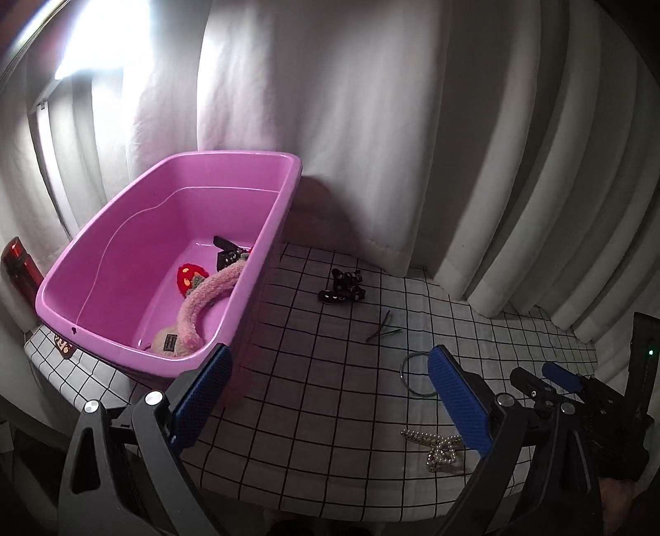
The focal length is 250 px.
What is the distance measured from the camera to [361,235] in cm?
45.1

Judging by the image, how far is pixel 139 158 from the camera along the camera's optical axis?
0.975 ft

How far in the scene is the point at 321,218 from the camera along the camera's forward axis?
1.526 feet

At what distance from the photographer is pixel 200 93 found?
11.16 inches

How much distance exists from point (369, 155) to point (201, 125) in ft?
0.932

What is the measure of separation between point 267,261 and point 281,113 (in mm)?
273

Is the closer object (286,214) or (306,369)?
(286,214)

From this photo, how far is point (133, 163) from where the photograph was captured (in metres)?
0.299

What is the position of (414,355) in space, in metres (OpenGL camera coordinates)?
(0.128, -0.122, -0.359)

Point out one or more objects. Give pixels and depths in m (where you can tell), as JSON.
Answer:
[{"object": "cream pouch", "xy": [167, 342], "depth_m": 0.269}, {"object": "pearl hair clip", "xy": [437, 447], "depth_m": 0.255}, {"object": "pink bin", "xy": [173, 264], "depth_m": 0.409}, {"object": "red bottle", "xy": [21, 268]}, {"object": "fluffy pink headband", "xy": [206, 297], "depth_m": 0.357}, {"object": "bright lamp", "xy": [95, 41]}]

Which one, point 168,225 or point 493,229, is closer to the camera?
point 493,229

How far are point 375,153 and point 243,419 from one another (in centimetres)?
40.7

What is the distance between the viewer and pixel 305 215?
46.7 cm

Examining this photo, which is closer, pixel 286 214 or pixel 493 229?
pixel 286 214

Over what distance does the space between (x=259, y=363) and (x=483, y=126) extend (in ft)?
1.527

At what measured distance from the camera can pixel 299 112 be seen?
343mm

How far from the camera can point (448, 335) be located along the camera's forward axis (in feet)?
1.288

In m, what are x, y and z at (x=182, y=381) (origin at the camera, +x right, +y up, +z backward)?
(-0.054, -0.039, -0.076)
